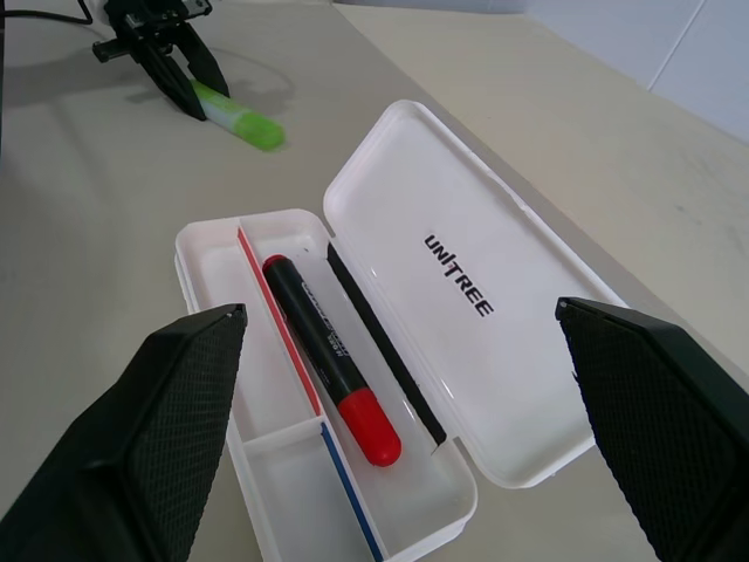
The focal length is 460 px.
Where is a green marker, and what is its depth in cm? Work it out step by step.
Position in the image: (253, 128)
Endpoints: (196, 95), (282, 144)
Size in the image = √((282 − 196)² + (144 − 95)²) = 99 px
Real size ≈ 8.0 cm
Distance = focal length × real size / size in the image = 460 × 8.0 / 99 = 37.2 cm
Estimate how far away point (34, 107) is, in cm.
34.2
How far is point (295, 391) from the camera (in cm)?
22.8
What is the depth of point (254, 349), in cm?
23.9
